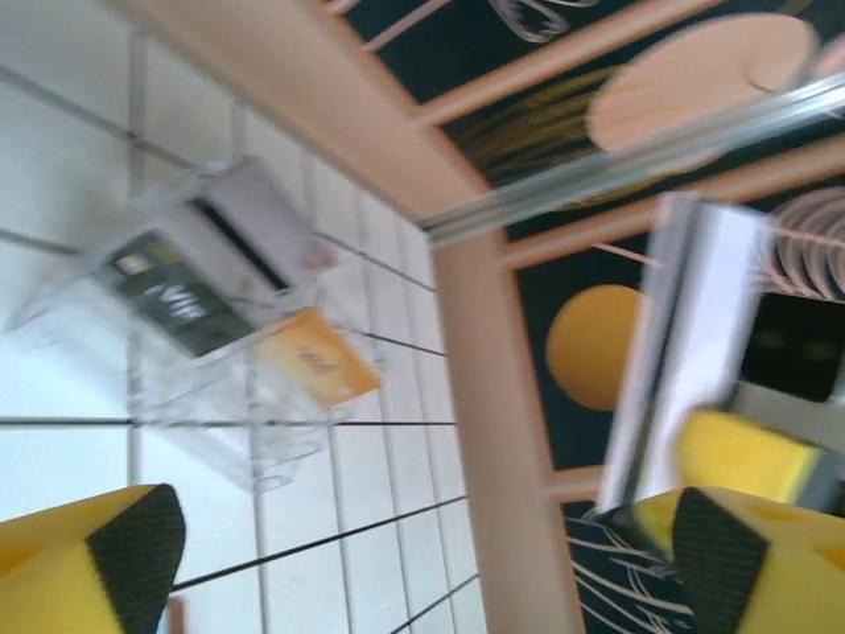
<question>To make the yellowish card at pixel (x=309, y=350)'s bounding box enclose the dark VIP card at pixel (x=148, y=271) as well, do you extend it on the left or right side?</question>
<answer>left</answer>
<question>From which side of the photo should a sideways-moving cover start so that the dark VIP card at pixel (x=148, y=271) stays visible longer than the yellowish card at pixel (x=309, y=350), right or left?</question>
<answer>right</answer>
